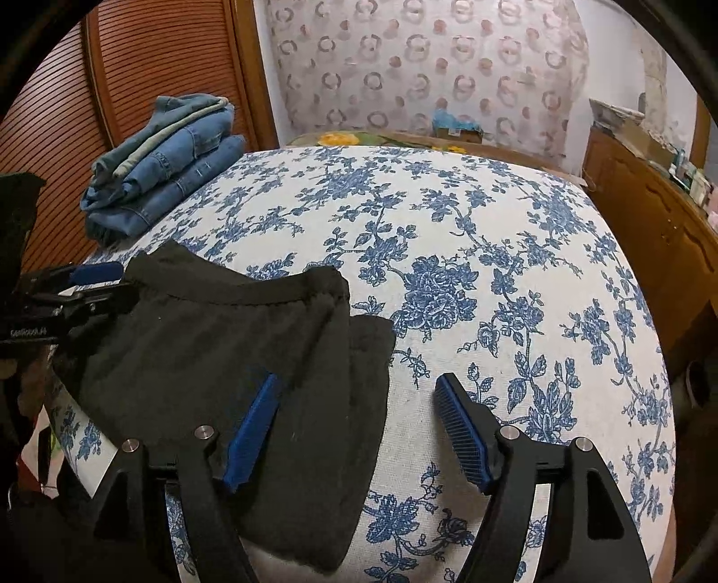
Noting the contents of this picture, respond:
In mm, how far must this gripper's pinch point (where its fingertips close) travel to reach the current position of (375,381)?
9

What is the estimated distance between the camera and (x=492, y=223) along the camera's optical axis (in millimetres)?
225

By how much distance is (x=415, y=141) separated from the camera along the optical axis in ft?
3.55

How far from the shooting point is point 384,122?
164.8 cm

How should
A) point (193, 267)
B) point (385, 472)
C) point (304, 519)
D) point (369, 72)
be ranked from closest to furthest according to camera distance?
point (304, 519)
point (385, 472)
point (193, 267)
point (369, 72)

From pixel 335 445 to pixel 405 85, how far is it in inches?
79.85

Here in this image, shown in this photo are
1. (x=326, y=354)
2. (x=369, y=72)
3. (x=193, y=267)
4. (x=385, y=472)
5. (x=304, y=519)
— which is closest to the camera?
(x=304, y=519)

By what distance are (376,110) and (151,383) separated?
2.06 metres

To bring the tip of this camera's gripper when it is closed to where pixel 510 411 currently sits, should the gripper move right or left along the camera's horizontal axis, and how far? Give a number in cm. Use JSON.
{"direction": "right", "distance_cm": 7.6}

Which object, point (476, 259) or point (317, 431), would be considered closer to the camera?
point (317, 431)

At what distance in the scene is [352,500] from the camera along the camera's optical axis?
0.10 meters

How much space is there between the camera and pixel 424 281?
18.0cm

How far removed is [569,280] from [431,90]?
6.127 ft

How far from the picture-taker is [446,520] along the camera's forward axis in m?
0.09

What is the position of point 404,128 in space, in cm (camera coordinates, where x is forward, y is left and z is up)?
(163.3, -33.6, 125.3)

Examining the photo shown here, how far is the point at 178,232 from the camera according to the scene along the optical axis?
0.27 meters

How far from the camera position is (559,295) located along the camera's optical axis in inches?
6.43

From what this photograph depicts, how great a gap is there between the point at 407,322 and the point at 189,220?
28.1 centimetres

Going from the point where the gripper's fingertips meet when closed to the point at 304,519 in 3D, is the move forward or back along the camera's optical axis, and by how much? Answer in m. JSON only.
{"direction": "back", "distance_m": 0.043}

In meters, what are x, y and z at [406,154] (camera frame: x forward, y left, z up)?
(0.340, -0.070, 0.212)

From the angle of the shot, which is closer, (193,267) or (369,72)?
(193,267)

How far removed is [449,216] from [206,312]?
0.685ft

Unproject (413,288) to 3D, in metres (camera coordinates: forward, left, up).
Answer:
(0.177, -0.037, 0.014)

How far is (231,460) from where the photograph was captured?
6.6 cm

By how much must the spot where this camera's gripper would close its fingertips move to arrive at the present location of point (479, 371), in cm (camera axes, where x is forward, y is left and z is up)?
(0.6, -6.4, 0.4)

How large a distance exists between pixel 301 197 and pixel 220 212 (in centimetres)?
9.7

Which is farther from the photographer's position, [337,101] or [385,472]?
[337,101]
